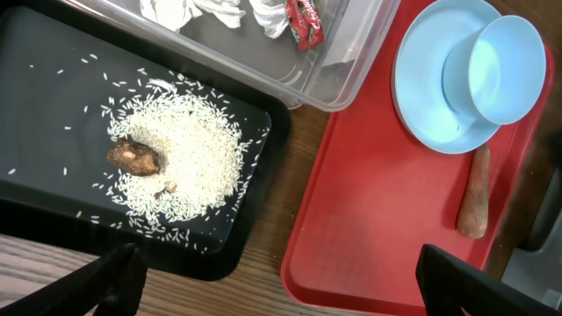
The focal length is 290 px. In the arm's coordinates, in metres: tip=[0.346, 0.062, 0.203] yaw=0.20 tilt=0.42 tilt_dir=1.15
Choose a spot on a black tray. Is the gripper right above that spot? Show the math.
Black tray: pixel (39, 205)
Going straight down, the gripper lands at: (229, 168)
Error right in the image ≈ -0.172 m
Error up in the image ≈ -0.029 m
Image right, in the arm's axes = (cos(yaw), sin(yaw)) = (cos(0.20), sin(0.20)) = (0.980, 0.199)
Image up, in the arm's axes = (-sin(yaw), cos(yaw)) = (-0.199, 0.980)
Move = error right * image right + error up * image up = -0.172 * (0.980, 0.199) + (-0.029) * (-0.199, 0.980) = (-0.163, -0.063) m
Target = tip + move = (0.346, 0.062) + (-0.163, -0.063) = (0.183, -0.001) m
Length of the move = sqrt((-0.163)^2 + (-0.063)^2) = 0.175 m
Lined up (within 0.02 m)? 0.175 >= 0.02, so no
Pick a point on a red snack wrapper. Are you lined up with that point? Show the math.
Red snack wrapper: pixel (313, 39)
Going straight down, the gripper lands at: (229, 168)
Error right in the image ≈ 0.079 m
Error up in the image ≈ 0.129 m
Image right, in the arm's axes = (cos(yaw), sin(yaw)) = (cos(0.20), sin(0.20)) = (0.980, 0.199)
Image up, in the arm's axes = (-sin(yaw), cos(yaw)) = (-0.199, 0.980)
Move = error right * image right + error up * image up = 0.079 * (0.980, 0.199) + 0.129 * (-0.199, 0.980) = (0.052, 0.142) m
Target = tip + move = (0.346, 0.062) + (0.052, 0.142) = (0.398, 0.204) m
Length of the move = sqrt(0.052^2 + 0.142^2) = 0.151 m
Lined up (within 0.02 m)? 0.151 >= 0.02, so no
